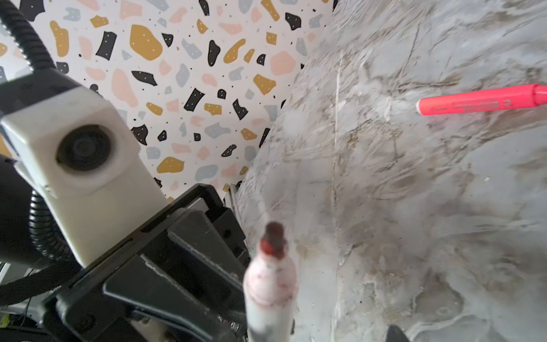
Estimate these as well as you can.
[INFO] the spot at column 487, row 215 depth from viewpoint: 17.4 cm
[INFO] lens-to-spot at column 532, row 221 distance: 15.1 cm
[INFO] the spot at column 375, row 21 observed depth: 42.8 cm
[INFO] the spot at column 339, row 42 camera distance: 51.7 cm
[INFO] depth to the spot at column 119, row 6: 61.5 cm
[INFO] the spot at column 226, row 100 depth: 70.3 cm
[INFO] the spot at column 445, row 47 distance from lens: 27.3 cm
